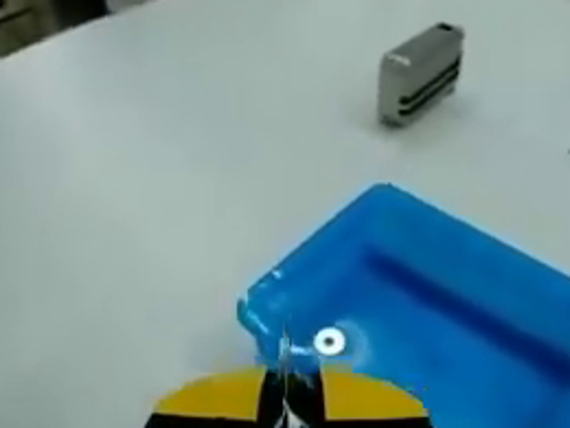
Question: Depth to the spot at pixel (536,23), please.
Answer: 60.8 centimeters.

Question: please estimate depth for the spot at pixel (386,242)
Answer: 28.0 centimeters.

Question: Measure the spot at pixel (31,418) to the spot at pixel (536,23), straight line.
Answer: 78.1 centimeters.

